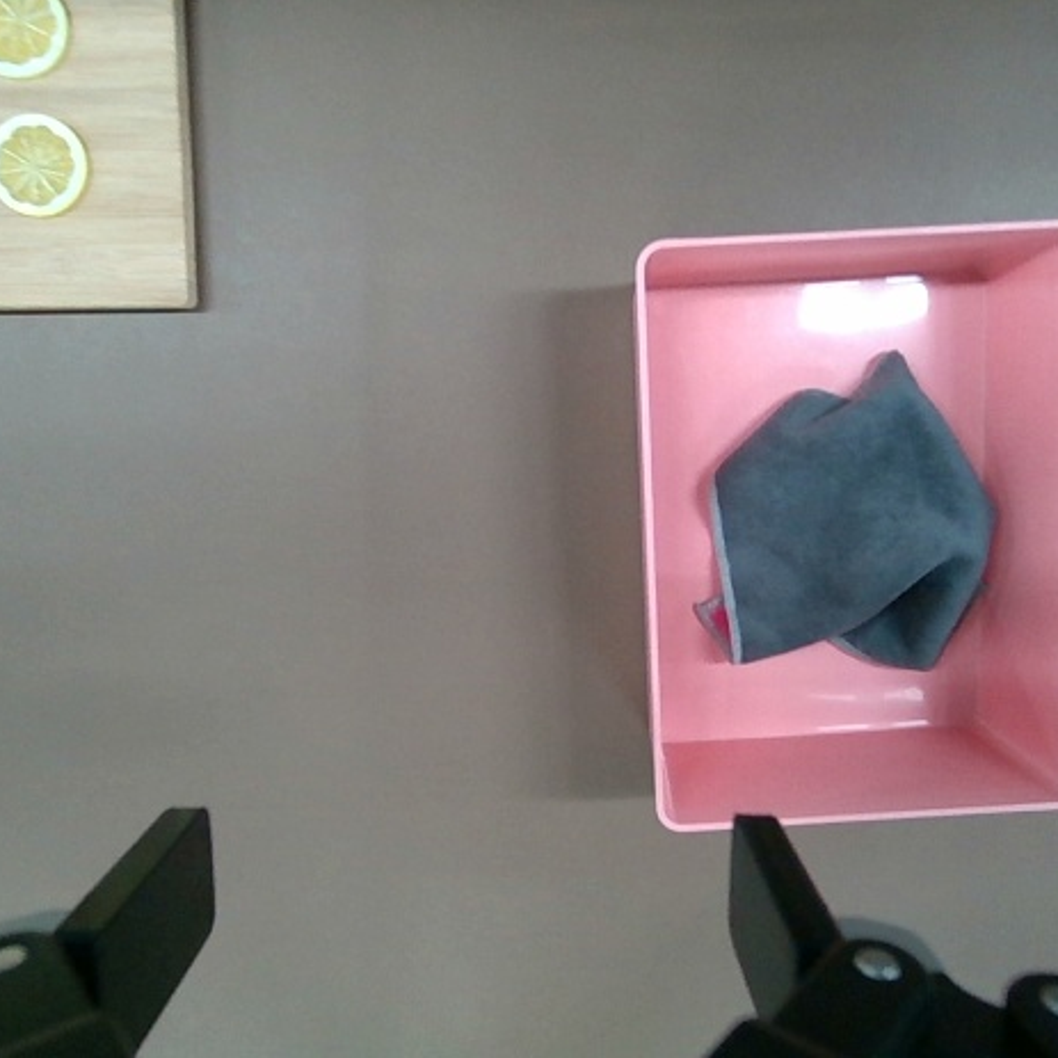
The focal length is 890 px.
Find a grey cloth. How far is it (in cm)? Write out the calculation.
Pixel: (848, 508)
Edge pixels: (711, 503), (994, 514)
Apparent size = √((994 − 711)² + (514 − 503)²) = 283 px
Physical size ≈ 17.1 cm
Distance = focal length × physical size / apparent size = 890 × 17.1 / 283 = 53.8 cm
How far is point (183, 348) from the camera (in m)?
0.550
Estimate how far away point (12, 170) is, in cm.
51.9
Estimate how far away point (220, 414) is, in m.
0.556
